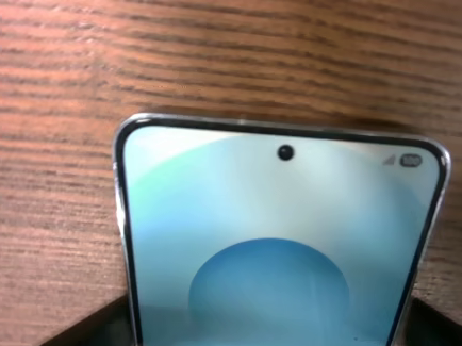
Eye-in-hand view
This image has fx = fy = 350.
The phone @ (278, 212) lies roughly 34 mm from the fingertips.
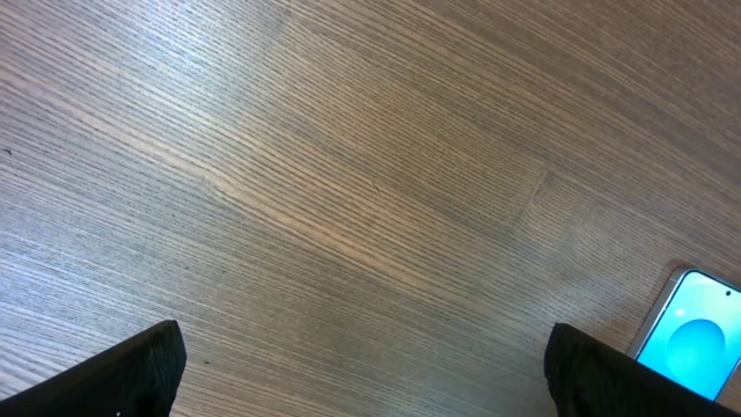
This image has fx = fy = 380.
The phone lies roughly 255 mm from the fingertips.
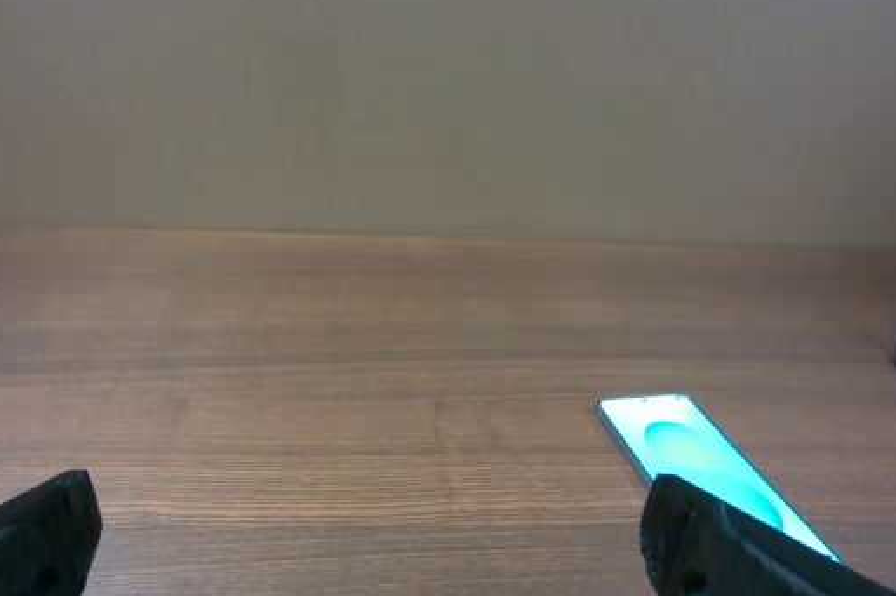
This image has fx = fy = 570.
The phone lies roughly 321 mm from the fingertips.
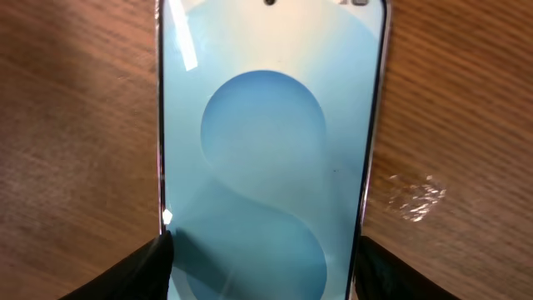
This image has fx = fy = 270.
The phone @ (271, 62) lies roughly 63 mm from the fingertips.
